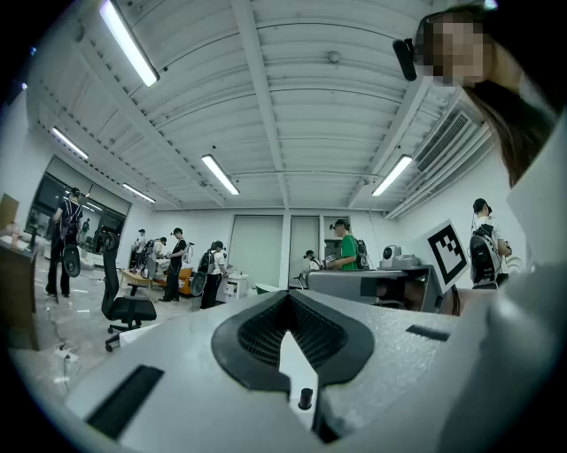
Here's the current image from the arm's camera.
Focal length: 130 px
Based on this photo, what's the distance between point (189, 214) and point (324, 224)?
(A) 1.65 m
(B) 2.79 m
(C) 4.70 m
(C) 4.70 m
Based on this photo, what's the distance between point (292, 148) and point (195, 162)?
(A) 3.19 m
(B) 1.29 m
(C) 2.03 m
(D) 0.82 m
(C) 2.03 m
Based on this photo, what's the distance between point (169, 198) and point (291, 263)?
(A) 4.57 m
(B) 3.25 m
(A) 4.57 m
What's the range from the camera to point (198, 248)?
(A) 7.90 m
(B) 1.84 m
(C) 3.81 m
(C) 3.81 m
